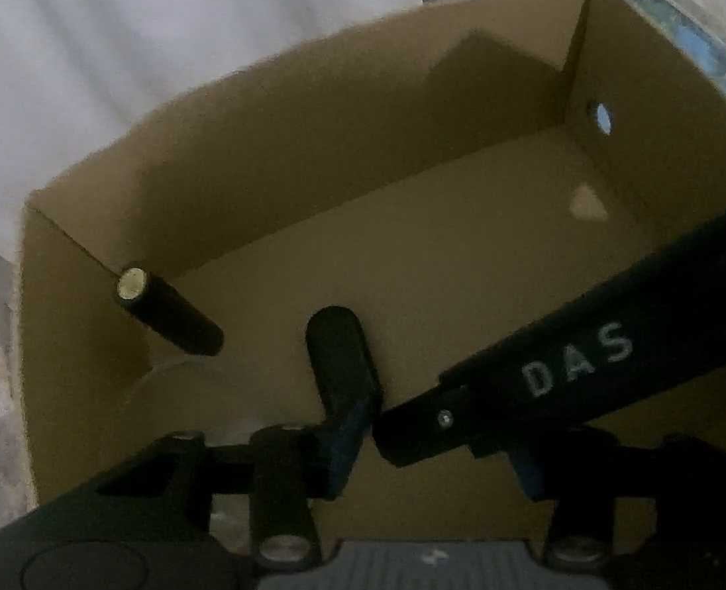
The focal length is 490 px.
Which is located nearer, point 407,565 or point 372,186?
point 407,565

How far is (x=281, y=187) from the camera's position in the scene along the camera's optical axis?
0.912 ft

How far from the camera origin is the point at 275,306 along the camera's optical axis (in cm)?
28.7

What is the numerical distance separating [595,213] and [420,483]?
0.612ft

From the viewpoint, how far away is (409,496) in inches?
9.06

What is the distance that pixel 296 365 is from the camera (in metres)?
0.269

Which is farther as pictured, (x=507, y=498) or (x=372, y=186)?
(x=372, y=186)

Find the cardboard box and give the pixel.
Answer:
[401,89]

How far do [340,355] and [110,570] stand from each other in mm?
195

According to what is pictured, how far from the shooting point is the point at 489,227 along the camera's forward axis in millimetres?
280

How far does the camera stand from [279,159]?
0.260m

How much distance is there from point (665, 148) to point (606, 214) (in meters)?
0.061

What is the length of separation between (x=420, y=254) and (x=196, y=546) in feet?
0.782

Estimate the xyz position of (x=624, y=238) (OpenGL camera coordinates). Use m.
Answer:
(0.154, 0.033, -0.258)

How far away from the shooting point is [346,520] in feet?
0.758

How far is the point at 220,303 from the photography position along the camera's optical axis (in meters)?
0.294

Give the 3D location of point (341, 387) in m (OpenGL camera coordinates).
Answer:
(-0.011, -0.046, -0.239)

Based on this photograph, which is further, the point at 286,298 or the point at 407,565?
the point at 286,298
